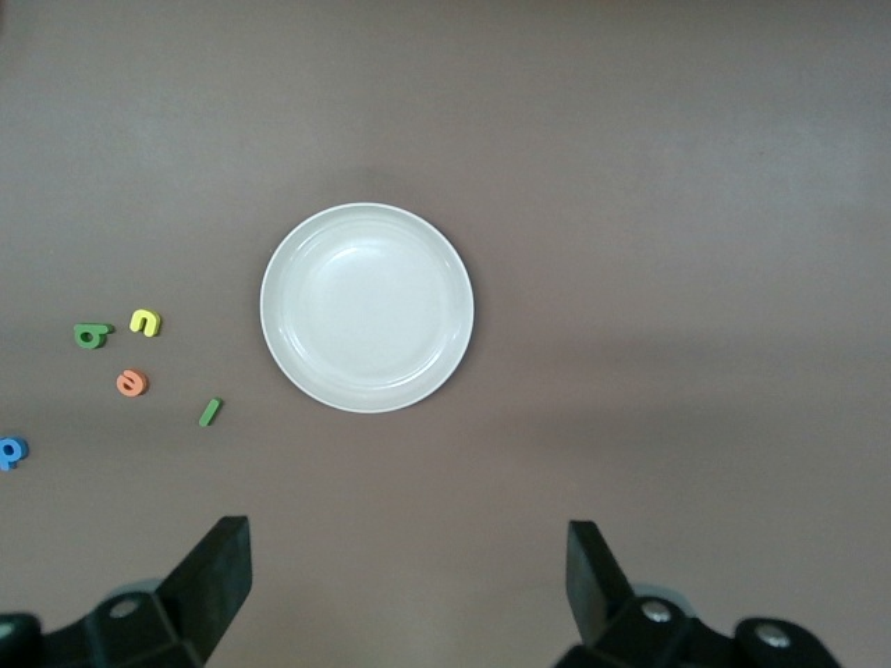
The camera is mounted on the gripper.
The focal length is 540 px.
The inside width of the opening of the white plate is 187 mm.
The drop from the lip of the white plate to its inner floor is 21 mm.
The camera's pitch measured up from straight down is 11 degrees.
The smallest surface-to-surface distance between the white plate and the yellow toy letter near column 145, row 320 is 105 mm.
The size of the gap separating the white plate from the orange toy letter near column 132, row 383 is 133 mm.
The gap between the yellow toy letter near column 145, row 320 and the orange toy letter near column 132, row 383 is 37 mm.
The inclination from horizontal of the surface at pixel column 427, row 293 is 5 degrees.
